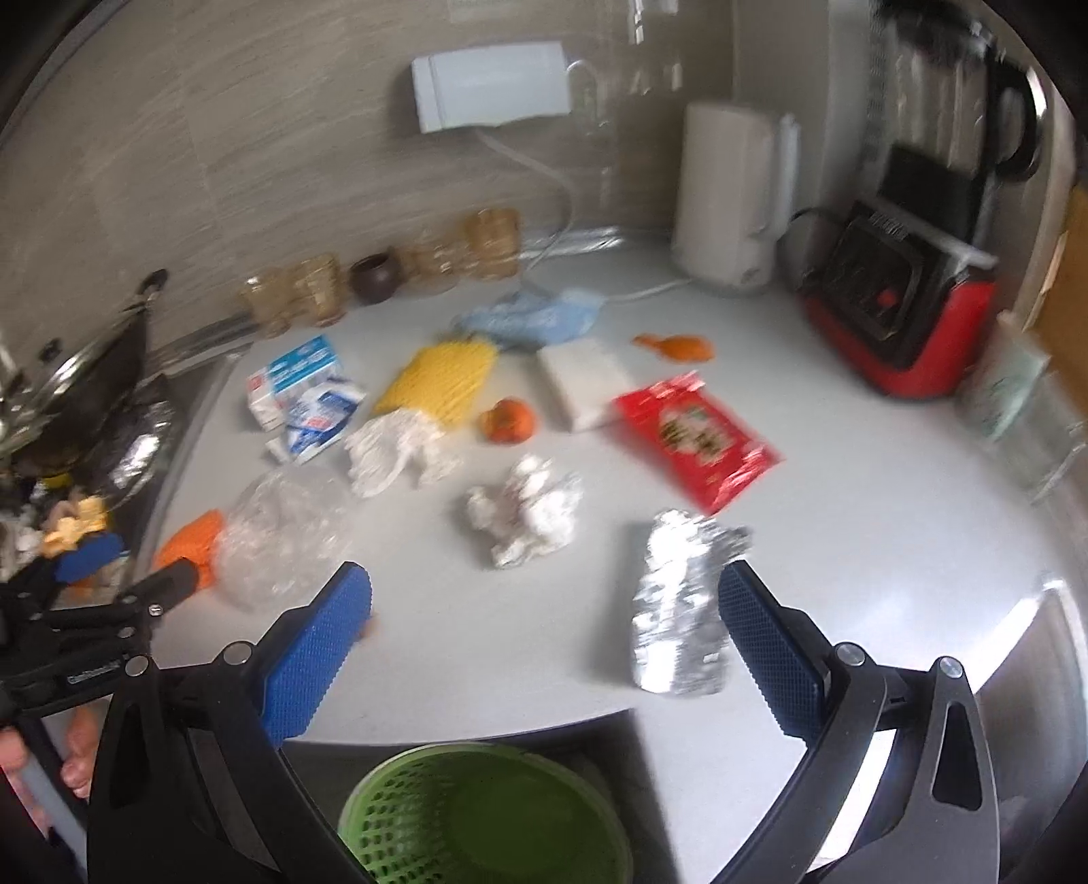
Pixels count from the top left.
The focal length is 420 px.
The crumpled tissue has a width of 67 millimeters.
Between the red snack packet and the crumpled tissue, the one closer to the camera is the crumpled tissue.
